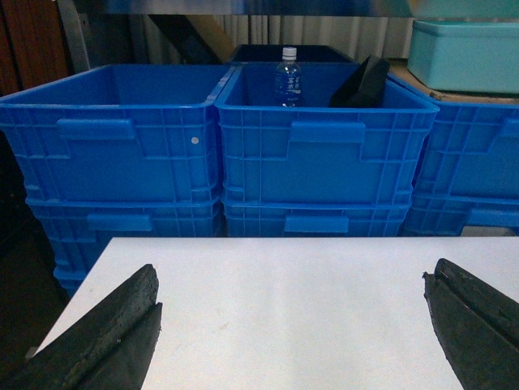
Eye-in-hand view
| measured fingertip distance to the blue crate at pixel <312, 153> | 40 cm |
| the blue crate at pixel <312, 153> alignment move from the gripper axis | 6 cm right / 11 cm down |
